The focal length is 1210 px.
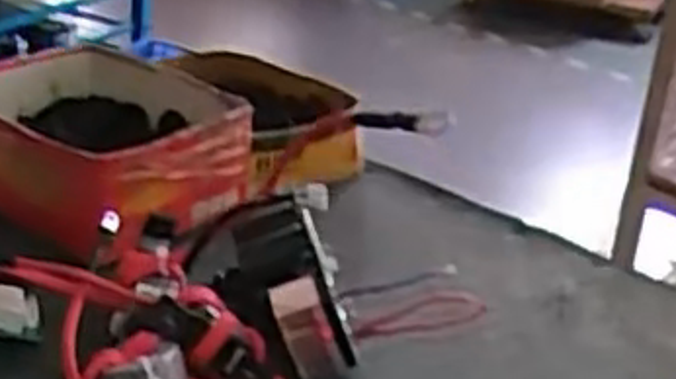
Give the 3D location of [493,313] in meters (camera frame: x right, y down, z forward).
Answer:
(0.134, 0.107, 1.052)

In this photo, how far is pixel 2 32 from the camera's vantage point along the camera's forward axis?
2708 millimetres

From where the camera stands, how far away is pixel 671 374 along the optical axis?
1017mm

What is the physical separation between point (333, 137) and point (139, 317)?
1.351ft

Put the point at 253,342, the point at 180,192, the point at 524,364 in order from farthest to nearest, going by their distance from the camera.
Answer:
1. the point at 180,192
2. the point at 524,364
3. the point at 253,342

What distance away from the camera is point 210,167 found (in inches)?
43.33

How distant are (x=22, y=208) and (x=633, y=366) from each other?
54.1cm

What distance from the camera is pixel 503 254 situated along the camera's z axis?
1.204m

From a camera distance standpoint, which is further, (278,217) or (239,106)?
(239,106)

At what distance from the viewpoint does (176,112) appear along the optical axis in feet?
3.867

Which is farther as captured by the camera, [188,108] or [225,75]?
[225,75]

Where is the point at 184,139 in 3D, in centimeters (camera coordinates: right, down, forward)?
(-13.4, -4.4, 105.0)

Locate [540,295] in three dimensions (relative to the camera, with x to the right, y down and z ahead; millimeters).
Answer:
(184, 97, 1115)

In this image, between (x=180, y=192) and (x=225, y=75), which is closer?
(x=180, y=192)

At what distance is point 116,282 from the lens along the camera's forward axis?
942 mm

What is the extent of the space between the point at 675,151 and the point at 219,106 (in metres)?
1.523

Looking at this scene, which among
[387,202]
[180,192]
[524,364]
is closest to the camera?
[524,364]

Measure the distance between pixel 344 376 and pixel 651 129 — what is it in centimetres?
170.8

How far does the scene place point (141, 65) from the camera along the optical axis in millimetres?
1199

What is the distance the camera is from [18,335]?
0.906 metres

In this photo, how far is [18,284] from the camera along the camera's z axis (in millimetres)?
939

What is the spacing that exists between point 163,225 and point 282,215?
3.76 inches

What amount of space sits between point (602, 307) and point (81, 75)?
0.553 metres
